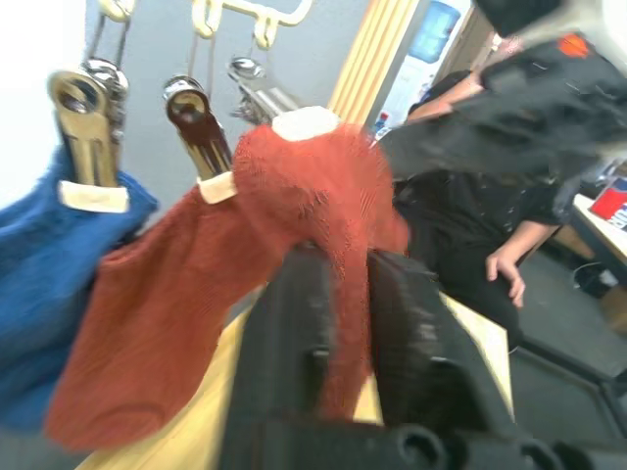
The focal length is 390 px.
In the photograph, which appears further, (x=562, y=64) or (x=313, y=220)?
(x=562, y=64)

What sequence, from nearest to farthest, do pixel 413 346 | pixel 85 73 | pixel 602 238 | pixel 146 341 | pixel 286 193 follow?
pixel 413 346 < pixel 286 193 < pixel 85 73 < pixel 146 341 < pixel 602 238

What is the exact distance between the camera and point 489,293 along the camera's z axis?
0.95 meters

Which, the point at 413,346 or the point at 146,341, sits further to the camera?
the point at 146,341

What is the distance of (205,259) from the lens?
0.585ft

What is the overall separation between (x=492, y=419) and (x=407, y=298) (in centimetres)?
2.5

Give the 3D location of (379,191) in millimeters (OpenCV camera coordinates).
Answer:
(19, -11, 109)

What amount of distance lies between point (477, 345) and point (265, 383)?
0.128 ft

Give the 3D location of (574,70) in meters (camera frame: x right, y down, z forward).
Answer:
(0.093, -0.057, 0.132)

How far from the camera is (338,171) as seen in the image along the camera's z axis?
98 mm

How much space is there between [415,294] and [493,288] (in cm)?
99.0

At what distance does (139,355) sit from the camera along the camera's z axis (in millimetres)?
185

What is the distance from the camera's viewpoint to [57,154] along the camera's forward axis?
14.6 centimetres

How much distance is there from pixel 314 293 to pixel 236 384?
0.072 feet

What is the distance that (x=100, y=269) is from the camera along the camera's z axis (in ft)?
0.52

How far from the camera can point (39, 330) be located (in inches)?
6.20

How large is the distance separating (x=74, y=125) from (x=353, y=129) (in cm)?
10.6

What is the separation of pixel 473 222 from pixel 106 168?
0.96 metres

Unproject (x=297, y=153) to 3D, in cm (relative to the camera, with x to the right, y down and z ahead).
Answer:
(-0.4, -2.0, 9.8)

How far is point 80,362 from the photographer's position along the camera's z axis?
0.566 ft

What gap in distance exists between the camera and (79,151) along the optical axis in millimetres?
147

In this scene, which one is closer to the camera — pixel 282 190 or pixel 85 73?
pixel 282 190

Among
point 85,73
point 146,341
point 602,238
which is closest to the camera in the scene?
point 85,73
